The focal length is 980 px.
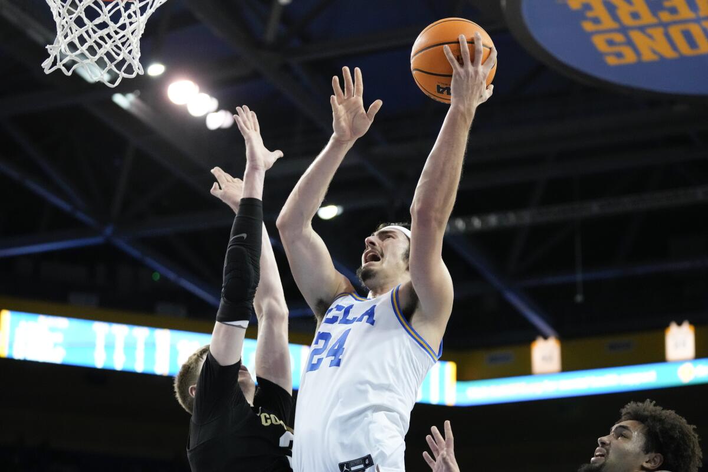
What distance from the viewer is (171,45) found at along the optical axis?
9922mm

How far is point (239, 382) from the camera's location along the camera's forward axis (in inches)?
173

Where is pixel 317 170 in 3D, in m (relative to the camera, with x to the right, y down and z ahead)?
(-0.15, -0.28, 4.13)

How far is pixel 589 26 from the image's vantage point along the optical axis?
22.1ft

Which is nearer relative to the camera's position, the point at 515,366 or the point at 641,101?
the point at 641,101

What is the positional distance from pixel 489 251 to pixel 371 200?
3.23 m

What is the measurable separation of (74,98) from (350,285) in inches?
233

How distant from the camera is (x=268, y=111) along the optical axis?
1142 centimetres

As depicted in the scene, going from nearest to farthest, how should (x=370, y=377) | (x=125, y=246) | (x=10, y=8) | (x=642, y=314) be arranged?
1. (x=370, y=377)
2. (x=10, y=8)
3. (x=125, y=246)
4. (x=642, y=314)

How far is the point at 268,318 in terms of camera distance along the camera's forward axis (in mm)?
4641

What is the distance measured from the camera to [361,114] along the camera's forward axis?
418 centimetres

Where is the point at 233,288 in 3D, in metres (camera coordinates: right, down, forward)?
(-0.46, 0.20, 3.74)

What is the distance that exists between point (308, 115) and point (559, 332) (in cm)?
703

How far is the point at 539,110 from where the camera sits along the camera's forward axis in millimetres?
10883

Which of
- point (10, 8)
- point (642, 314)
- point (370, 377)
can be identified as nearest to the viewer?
point (370, 377)

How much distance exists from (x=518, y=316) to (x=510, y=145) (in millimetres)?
6265

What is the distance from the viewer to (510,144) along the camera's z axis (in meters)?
10.5

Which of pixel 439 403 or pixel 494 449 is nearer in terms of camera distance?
pixel 439 403

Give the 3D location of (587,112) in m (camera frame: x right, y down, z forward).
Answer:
(2.59, -1.37, 10.80)

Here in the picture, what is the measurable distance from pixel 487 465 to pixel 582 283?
359 cm

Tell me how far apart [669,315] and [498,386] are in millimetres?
2841

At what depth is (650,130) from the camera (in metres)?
9.94

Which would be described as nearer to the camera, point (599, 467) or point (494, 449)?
point (599, 467)
